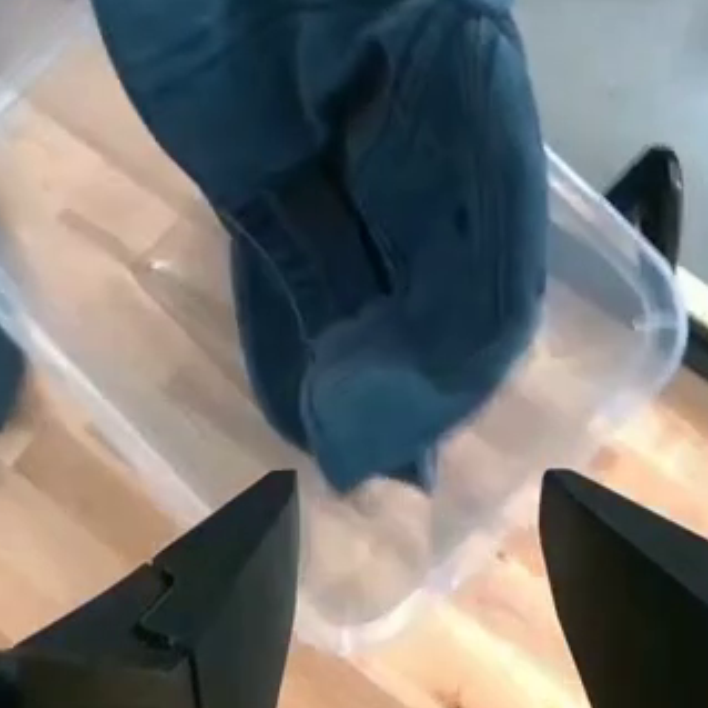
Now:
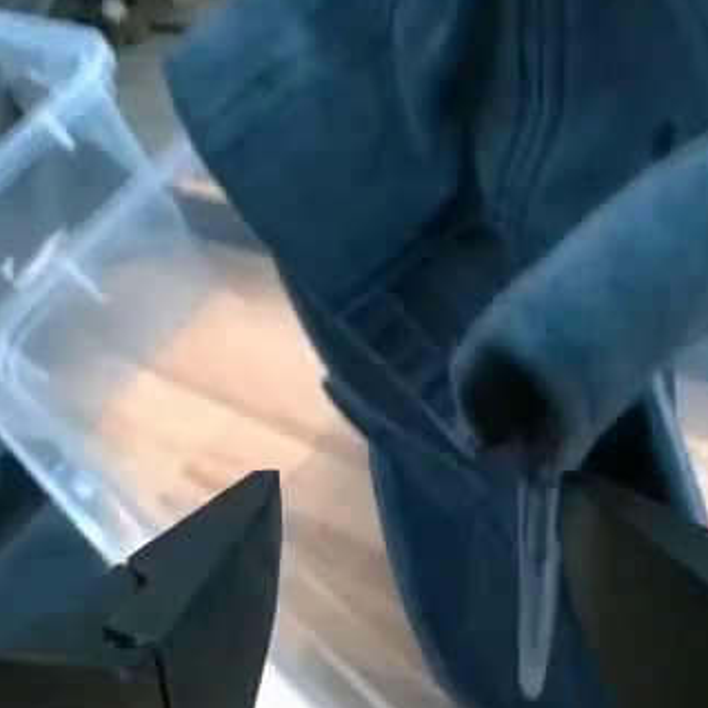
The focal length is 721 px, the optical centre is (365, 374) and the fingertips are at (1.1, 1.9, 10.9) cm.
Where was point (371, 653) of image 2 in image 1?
[214, 386]
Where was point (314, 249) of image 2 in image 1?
[214, 167]
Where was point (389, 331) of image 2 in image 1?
[264, 221]
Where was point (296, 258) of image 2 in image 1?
[198, 172]
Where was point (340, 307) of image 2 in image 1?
[229, 203]
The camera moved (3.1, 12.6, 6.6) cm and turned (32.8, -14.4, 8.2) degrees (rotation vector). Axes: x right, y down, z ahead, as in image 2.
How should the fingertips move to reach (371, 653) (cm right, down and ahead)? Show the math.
Same point in image 1: (214, 386)
Lens distortion: small
Without the rotation = (214, 386) rotated by (-32.8, 14.4, -8.2) degrees = (428, 864)
Parallax in y = 864 - 653 = 211 px
Pixels from centre = 864 - 374 = 490 px
Depth = (focal length · move down - pixels from centre · move ahead) / parallax = (721 · 12.6 - 490 · 6.6) / 211 = (9084.6 - 3234) / 211 = 5850.6 / 211 = 27.7 cm
Right of the camera = (x - centre x) · depth / focal length = (371 - 365) · 27.7 / 721 = 0.2 cm
Down from the camera = (y - centre y) · depth / focal length = (653 - 374) · 27.7 / 721 = 10.7 cm
From the fingertips = (right, down, depth) - fingertips = (0.2, 10.7, 27.7) - (1.1, 1.9, 10.9) = (-0.9, 8.8, 16.8) cm
Would closing now pinch that exact spot? no
